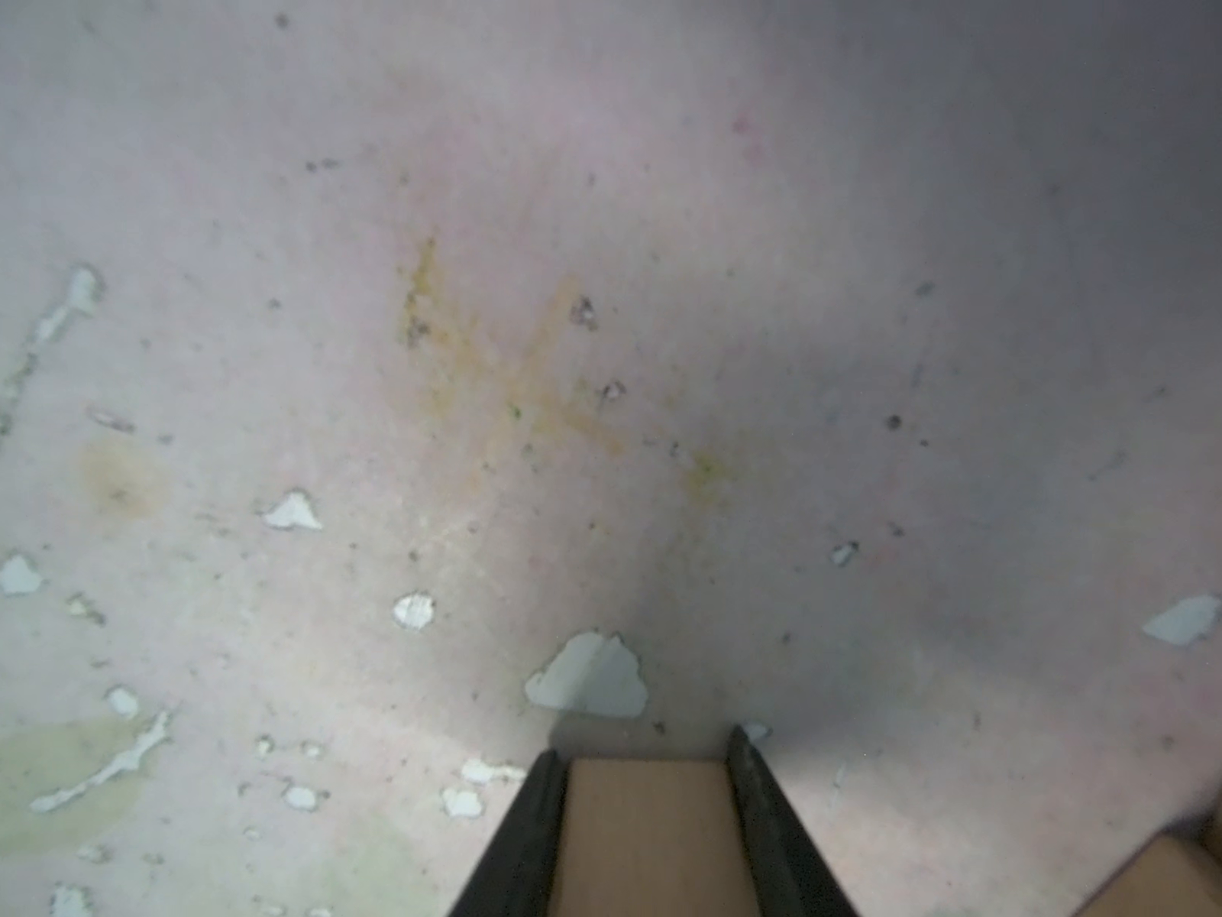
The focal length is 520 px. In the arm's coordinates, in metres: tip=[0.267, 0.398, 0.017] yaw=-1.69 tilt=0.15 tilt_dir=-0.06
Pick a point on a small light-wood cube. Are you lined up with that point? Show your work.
Small light-wood cube: at (649, 841)
Where the gripper would land: (636, 766)
Offset right in the picture ≈ 0.002 m
Offset up in the picture ≈ 0.004 m
Picture right, in the arm's axes = (cos(yaw), sin(yaw)) = (cos(-1.69), sin(-1.69)) = (-0.119, -0.993)
Picture up, in the arm's axes = (-sin(yaw), cos(yaw)) = (0.993, -0.119)
Move = offset right × picture right + offset up × picture up = 0.002 × (-0.119, -0.993) + 0.004 × (0.993, -0.119) = (0.004, -0.002) m
New position = tip + move = (0.267, 0.398) + (0.004, -0.002) = (0.271, 0.396) m
Distance to move = √(0.004² + (-0.002)²) = 0.004 m
Lined up (within 0.02 m)? 0.004 < 0.02, so yes
